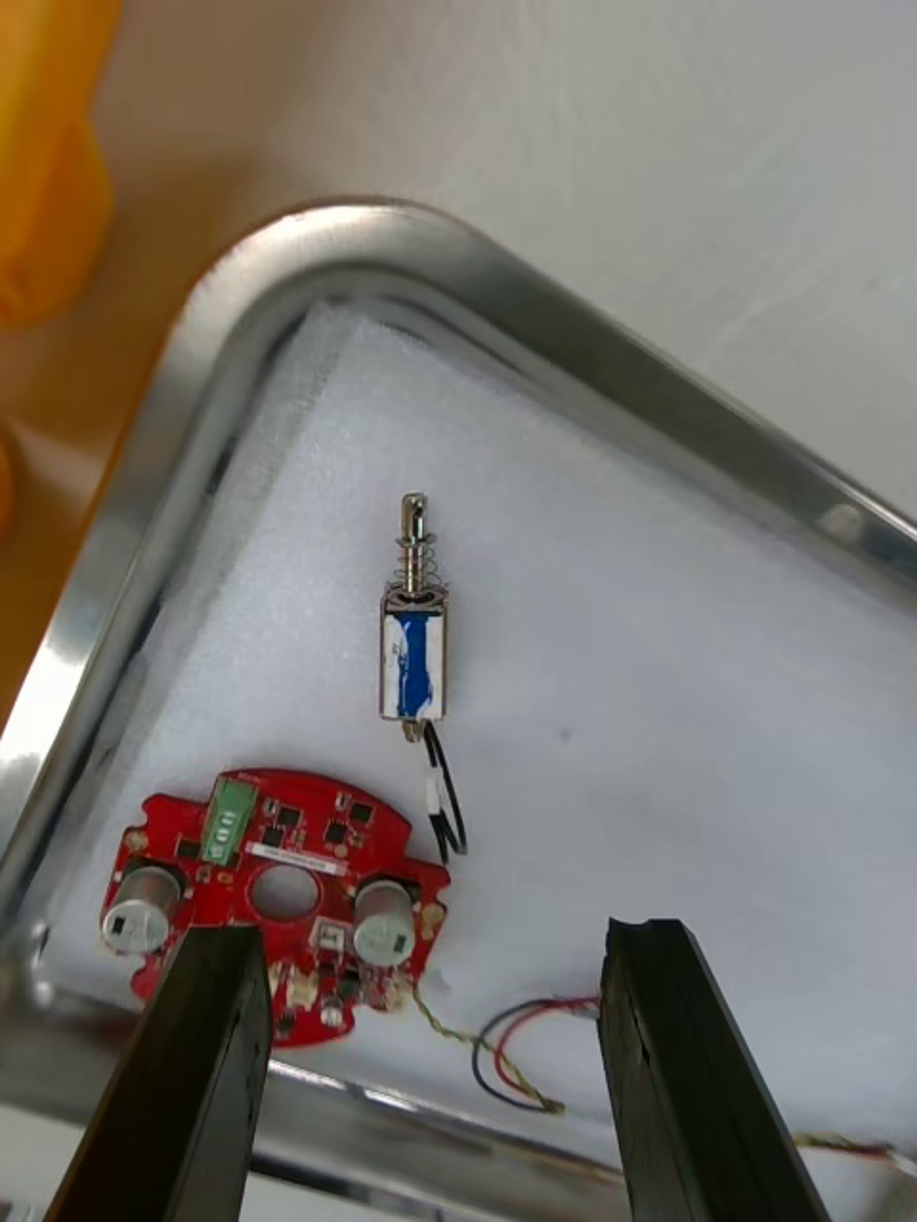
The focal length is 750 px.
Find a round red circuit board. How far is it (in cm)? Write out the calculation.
Location: (268, 898)
Endpoints: (118, 848), (426, 952)
Size in the image = √((426 - 118)² + (952 - 848)²) = 325 px
Physical size ≈ 9.1 cm
Distance from the camera = focal length × physical size / size in the image = 750 × 9.1 / 325 = 21.0 cm
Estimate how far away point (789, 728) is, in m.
0.20
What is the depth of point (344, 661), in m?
0.19
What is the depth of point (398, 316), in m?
0.15
